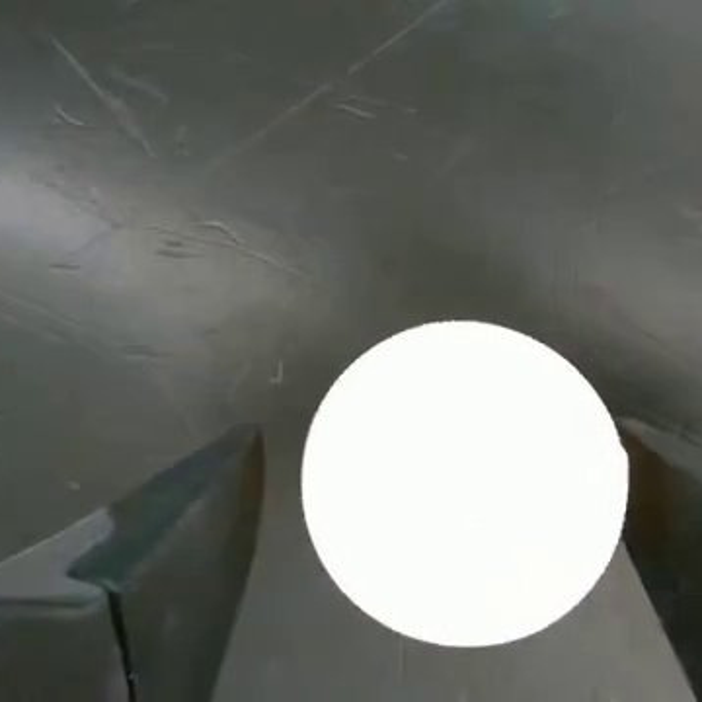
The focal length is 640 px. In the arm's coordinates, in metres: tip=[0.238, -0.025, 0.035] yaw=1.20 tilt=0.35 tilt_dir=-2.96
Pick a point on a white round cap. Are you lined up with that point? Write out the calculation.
White round cap: pixel (465, 484)
Where the gripper would land: (448, 455)
Gap right in the picture: about 0.004 m
Gap up in the picture: about 0.001 m
Picture right, in the arm's axes = (cos(yaw), sin(yaw)) = (cos(1.20), sin(1.20)) = (0.362, 0.932)
Picture up, in the arm's axes = (-sin(yaw), cos(yaw)) = (-0.932, 0.362)
Move = gap right * picture right + gap up * picture up = 0.004 * (0.362, 0.932) + 0.001 * (-0.932, 0.362) = (0.001, 0.004) m
New position = tip + move = (0.238, -0.025) + (0.001, 0.004) = (0.239, -0.021) m
Length of the move = sqrt(0.001^2 + 0.004^2) = 0.004 m
Lined up (within 0.02 m)? 0.004 < 0.02, so yes
